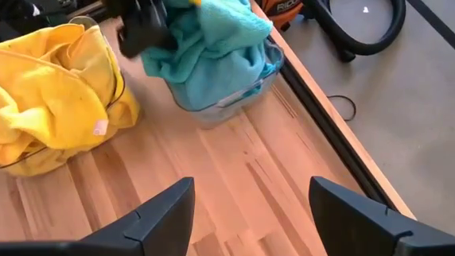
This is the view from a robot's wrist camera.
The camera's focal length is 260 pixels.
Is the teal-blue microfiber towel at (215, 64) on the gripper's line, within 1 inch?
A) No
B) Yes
A)

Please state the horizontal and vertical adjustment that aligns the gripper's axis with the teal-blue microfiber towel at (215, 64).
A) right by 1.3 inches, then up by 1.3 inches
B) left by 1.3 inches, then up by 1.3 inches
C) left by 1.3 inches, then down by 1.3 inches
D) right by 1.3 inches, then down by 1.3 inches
B)

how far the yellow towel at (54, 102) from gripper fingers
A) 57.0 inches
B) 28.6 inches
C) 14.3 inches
C)

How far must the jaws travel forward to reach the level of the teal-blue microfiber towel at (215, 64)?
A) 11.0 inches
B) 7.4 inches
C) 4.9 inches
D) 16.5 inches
A)

